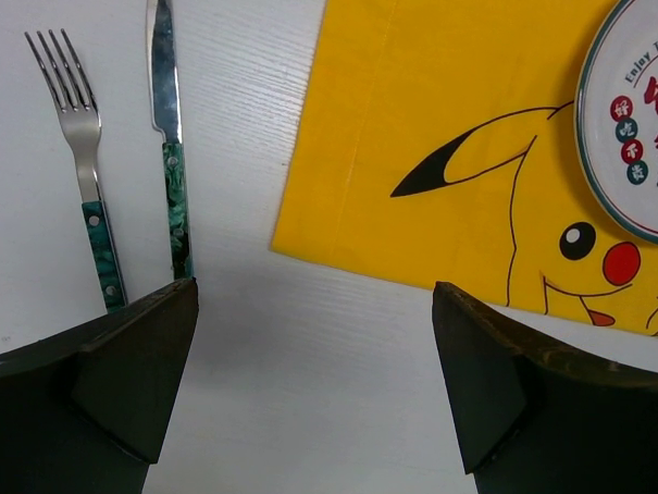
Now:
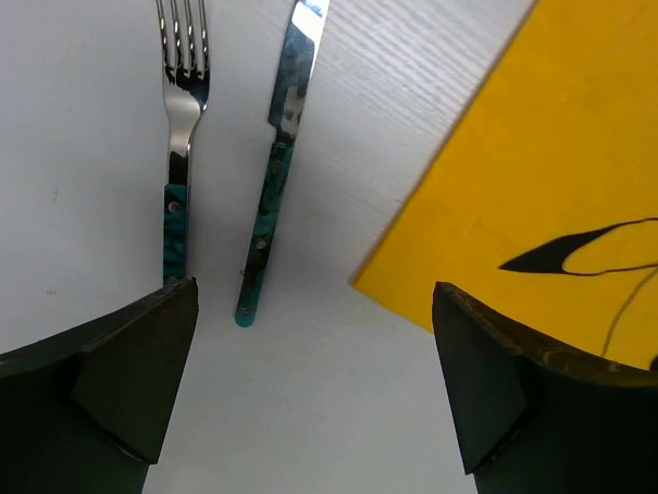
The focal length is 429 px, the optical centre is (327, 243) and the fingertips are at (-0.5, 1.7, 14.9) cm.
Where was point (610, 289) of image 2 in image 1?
[491, 187]
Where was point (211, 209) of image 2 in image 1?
[126, 217]
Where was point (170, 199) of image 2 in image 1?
[89, 214]
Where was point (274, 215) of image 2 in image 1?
[183, 205]
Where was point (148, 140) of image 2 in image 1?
[57, 173]
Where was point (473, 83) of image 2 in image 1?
[309, 53]
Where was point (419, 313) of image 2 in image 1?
[337, 257]
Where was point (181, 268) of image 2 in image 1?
[114, 276]
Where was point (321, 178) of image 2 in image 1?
[213, 164]
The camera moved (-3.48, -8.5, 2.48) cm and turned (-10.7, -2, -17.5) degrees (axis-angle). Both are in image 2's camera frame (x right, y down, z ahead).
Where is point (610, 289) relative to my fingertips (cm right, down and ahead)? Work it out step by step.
In image 1: (491, 187)
Lens distortion: small
Corrected for the turn = (491, 187) rotated by (10.7, 2, 17.5) degrees = (536, 160)
Disparity in y = 160 - 289 = -129 px
Pixels from centre = 160 - 243 = -83 px
Depth = (focal length * move down - pixels from centre * move ahead) / disparity = (429 * (-8.5) - (-83) * 2.48) / (-129) = (-3646.5 - (-205.84)) / (-129) = -3440.66 / (-129) = 26.7 cm
Right of the camera ≈ 17.9 cm
Down from the camera ≈ 2.9 cm
From the fingertips = (right, down, depth) - fingertips = (17.9, 2.9, 26.7) - (-0.5, 1.7, 14.9) = (18.4, 1.2, 11.8) cm
Between the fingers? no
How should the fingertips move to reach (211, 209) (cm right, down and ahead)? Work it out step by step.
In image 1: (126, 217)
Lens distortion: small
Corrected for the turn = (126, 217) rotated by (10.7, 2, 17.5) degrees = (166, 77)
Disparity in y = 77 - 209 = -132 px
Pixels from centre = 77 - 243 = -166 px
Depth = (focal length * move down - pixels from centre * move ahead) / disparity = (429 * (-8.5) - (-166) * 2.48) / (-132) = (-3646.5 - (-411.68)) / (-132) = -3234.82 / (-132) = 24.5 cm
Right of the camera = (x - centre x) * depth / focal length = (211 - 327) * 24.5 / 429 = -6.6 cm
Down from the camera = (y - centre y) * depth / focal length = (209 - 243) * 24.5 / 429 = -1.9 cm
From the fingertips = (right, down, depth) - fingertips = (-6.6, -1.9, 24.5) - (-0.5, 1.7, 14.9) = (-6.1, -3.6, 9.6) cm
Between the fingers? no
